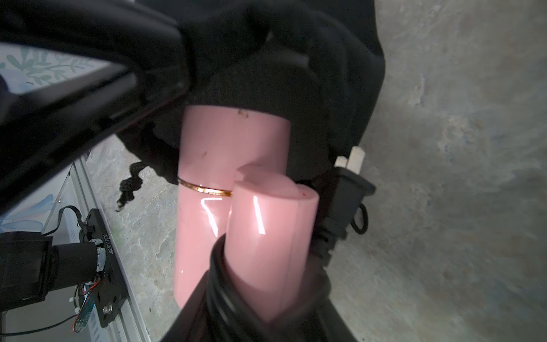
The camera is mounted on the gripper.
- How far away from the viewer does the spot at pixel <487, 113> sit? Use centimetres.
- 12.7 centimetres
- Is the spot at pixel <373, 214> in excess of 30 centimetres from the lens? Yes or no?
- no
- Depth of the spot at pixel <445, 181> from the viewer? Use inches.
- 5.2 inches
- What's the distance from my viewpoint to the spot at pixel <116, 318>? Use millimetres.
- 310 millimetres
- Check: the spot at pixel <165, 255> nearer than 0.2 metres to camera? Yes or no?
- no
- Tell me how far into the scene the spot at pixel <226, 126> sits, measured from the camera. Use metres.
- 0.087 metres
